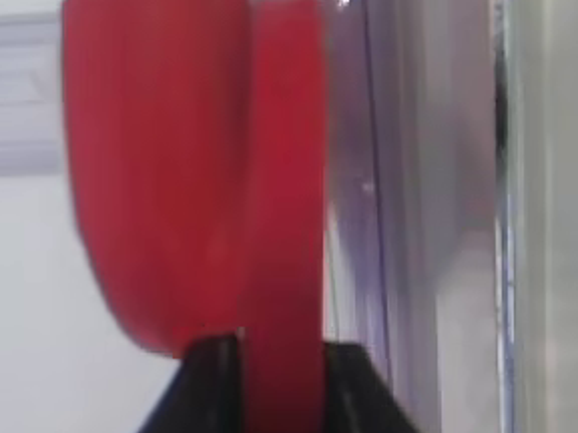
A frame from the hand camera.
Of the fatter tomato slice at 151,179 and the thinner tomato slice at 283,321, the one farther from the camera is the fatter tomato slice.
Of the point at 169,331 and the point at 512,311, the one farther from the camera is the point at 512,311.
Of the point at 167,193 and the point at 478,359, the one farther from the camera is the point at 478,359.
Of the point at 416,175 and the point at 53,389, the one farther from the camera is the point at 53,389.
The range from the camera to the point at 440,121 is 8 in.
